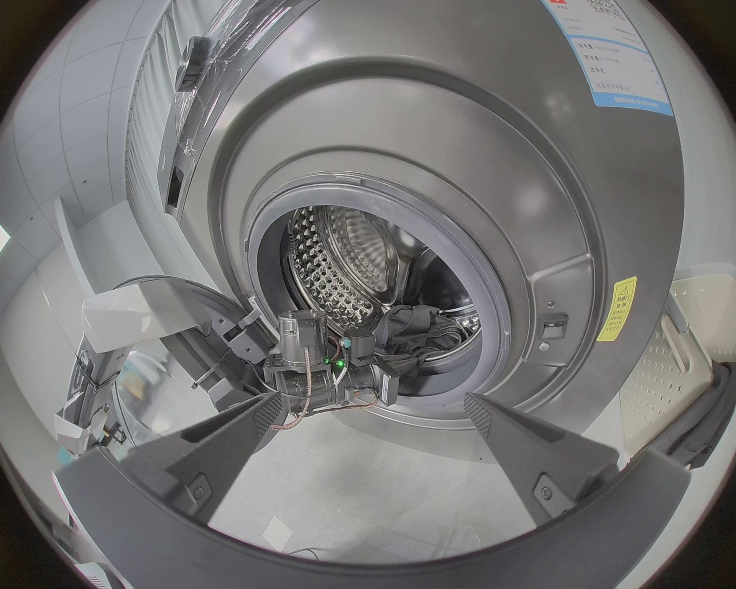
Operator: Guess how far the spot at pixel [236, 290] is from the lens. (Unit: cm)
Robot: 30.9 centimeters.
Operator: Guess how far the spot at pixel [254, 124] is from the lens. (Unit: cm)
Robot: 11.4 centimeters.
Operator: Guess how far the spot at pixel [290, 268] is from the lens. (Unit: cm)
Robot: 31.8 centimeters.
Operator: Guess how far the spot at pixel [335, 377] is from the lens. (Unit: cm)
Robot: 21.6 centimeters.
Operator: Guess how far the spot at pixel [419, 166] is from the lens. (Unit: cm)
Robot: 10.0 centimeters.
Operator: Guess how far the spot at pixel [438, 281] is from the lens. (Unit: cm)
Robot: 46.5 centimeters.
